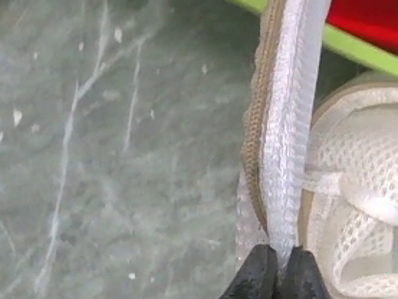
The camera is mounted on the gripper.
Q: Please report the distance between the lens and the table @ column 66, row 166. Use inches. Number only.
A: 13.6
Q: Estimate how far from the lens the spot at pixel column 385, row 295 is. Use inches. Number only.
A: 11.1
Q: Tell me if the spot at pixel column 368, row 108 is farther away than the spot at pixel column 306, row 123. Answer yes or no.
A: yes
Q: quick q: the spot at pixel column 186, row 263 under 30 inches from the cam? Answer yes or no.
A: yes
Q: Given the spot at pixel column 82, row 98 and the spot at pixel column 344, row 210, return the one farther from the camera.
A: spot at pixel column 82, row 98
Q: Camera-to-spot at pixel column 109, row 63 range, in inches? Number only.
A: 13.7
